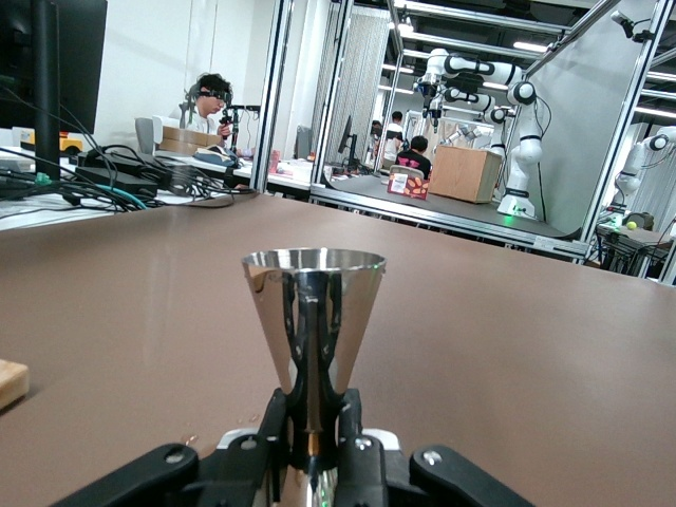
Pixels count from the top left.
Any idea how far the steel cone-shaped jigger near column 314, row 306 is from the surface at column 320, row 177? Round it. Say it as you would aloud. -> one hundred eighty-three centimetres
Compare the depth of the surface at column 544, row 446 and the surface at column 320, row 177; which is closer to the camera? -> the surface at column 544, row 446
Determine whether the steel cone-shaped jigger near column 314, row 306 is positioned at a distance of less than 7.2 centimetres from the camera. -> no
